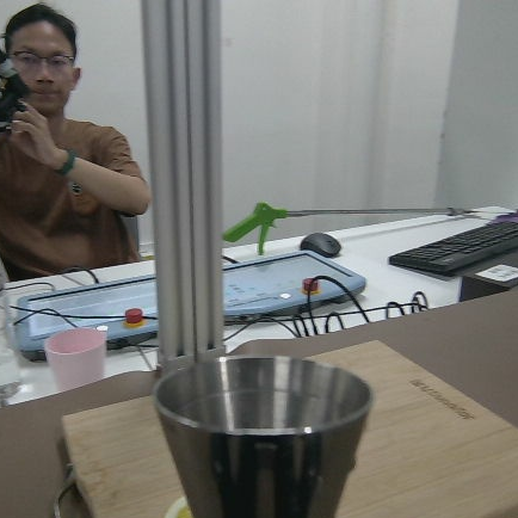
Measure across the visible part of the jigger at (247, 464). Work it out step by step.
True size ≈ 5.2 cm
Edge pixels: (176, 464), (353, 464)
Apparent size = 353 - 176 = 177 px
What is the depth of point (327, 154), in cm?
277.1
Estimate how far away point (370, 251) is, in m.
1.277
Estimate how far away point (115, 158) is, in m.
1.396
